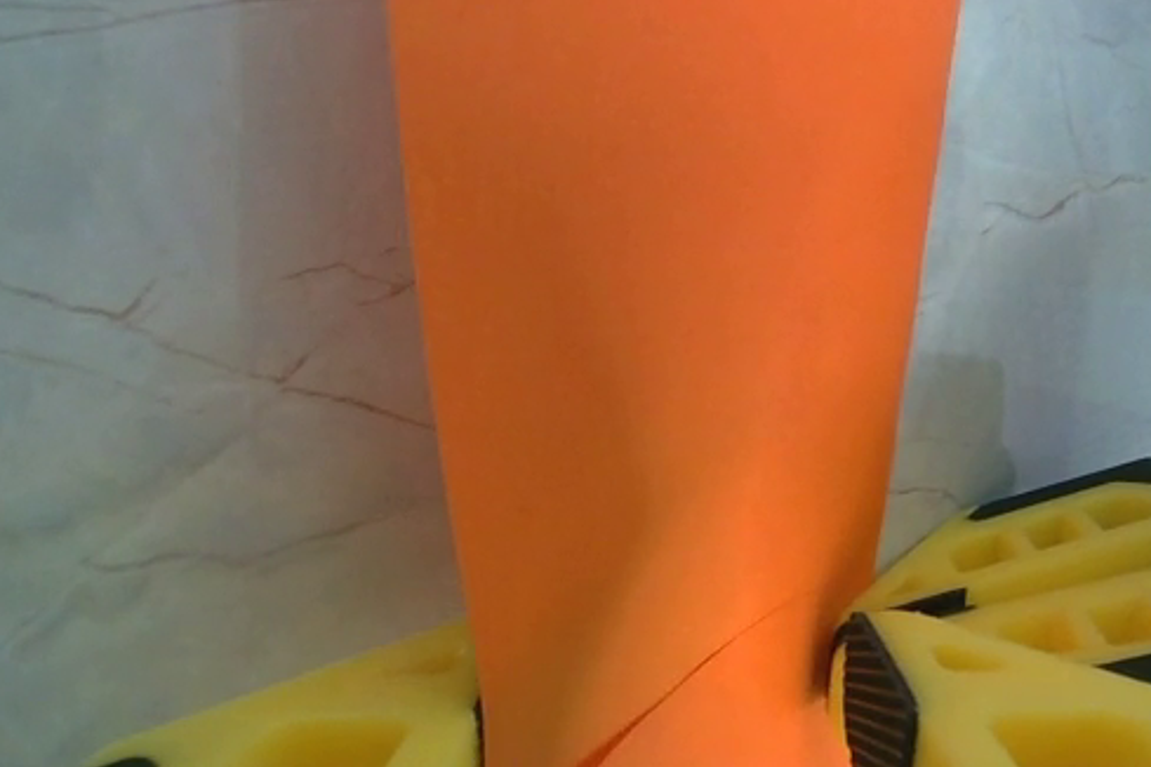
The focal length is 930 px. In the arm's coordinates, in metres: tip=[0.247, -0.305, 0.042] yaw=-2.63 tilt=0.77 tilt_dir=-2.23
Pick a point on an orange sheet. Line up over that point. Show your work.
Orange sheet: pixel (672, 24)
Where the gripper would land: (611, 607)
Error right in the picture: about 0.014 m
Error up in the picture: about 0.064 m
Picture right, in the arm's axes = (cos(yaw), sin(yaw)) = (cos(-2.63), sin(-2.63)) = (-0.872, -0.490)
Picture up, in the arm's axes = (-sin(yaw), cos(yaw)) = (0.490, -0.872)
Move = error right * picture right + error up * picture up = 0.014 * (-0.872, -0.490) + 0.064 * (0.490, -0.872) = (0.019, -0.063) m
New position = tip + move = (0.247, -0.305) + (0.019, -0.063) = (0.266, -0.368) m
Length of the move = sqrt(0.019^2 + (-0.063)^2) = 0.066 m
Lined up to begin with (within 0.02 m)? 0.066 >= 0.02, so no
